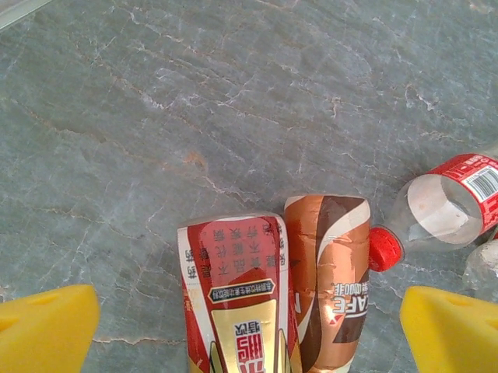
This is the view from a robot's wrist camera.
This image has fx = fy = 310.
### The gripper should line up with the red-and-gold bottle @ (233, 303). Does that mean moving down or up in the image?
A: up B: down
B

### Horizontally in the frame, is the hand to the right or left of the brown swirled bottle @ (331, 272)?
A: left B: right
A

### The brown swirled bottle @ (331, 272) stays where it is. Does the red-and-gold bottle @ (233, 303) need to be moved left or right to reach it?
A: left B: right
B

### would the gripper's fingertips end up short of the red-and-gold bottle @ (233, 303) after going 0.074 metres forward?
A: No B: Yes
A

